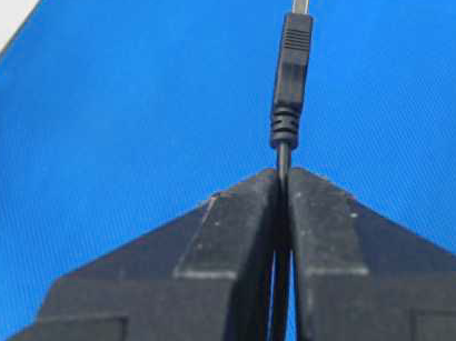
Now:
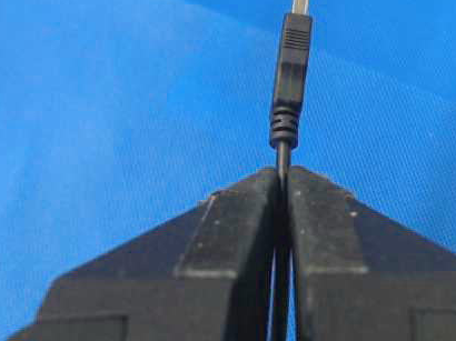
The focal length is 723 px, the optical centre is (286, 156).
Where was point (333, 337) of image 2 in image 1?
on the gripper
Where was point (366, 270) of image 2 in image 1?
on the gripper
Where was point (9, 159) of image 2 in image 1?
out of view
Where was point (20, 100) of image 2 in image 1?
out of view
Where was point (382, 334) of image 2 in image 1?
on the gripper
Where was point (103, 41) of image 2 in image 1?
out of view
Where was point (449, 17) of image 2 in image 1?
out of view
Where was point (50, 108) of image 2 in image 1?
out of view
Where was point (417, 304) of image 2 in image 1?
on the gripper
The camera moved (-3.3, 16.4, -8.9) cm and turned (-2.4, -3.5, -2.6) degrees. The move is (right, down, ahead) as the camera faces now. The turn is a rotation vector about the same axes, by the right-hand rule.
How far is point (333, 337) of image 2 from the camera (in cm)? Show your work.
Same point in image 1: it moves with the camera, so can't triangulate
Depth by eye: about 7.1 cm
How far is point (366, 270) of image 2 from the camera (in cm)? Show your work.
Same point in image 1: it moves with the camera, so can't triangulate
Depth by eye: about 8.3 cm
